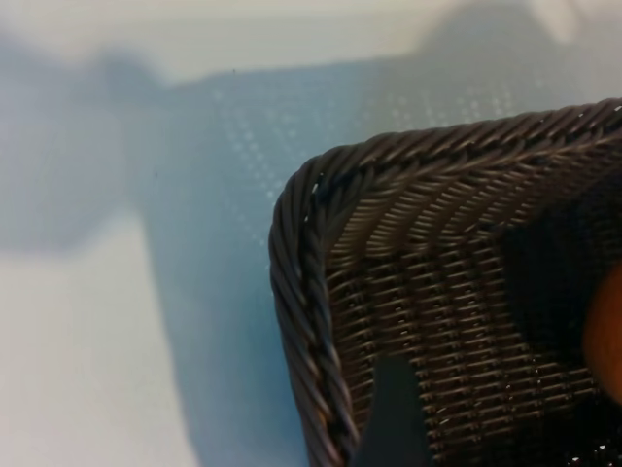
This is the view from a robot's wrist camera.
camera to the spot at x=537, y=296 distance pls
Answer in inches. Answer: 5.9 in
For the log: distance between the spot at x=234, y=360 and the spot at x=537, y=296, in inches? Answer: 3.6 in
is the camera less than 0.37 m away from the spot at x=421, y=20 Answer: yes
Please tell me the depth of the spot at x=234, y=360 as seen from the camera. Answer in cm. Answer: 13.2 cm
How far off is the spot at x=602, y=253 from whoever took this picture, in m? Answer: 0.157 m
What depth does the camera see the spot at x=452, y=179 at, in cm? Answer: 11.4 cm
